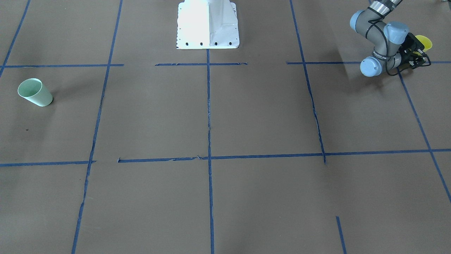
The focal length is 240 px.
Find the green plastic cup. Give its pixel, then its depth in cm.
(33, 89), 86.9 cm
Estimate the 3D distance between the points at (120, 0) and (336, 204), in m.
1.228
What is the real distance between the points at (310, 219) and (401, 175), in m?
0.369
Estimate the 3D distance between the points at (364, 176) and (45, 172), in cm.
105.9
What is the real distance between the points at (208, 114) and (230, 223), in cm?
38.6
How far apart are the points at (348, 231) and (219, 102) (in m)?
0.606
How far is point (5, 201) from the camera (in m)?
0.749
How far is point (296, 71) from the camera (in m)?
1.007
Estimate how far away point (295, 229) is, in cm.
75.5
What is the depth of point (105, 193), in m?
0.775
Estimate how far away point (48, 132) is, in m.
0.847
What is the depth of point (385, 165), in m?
0.850
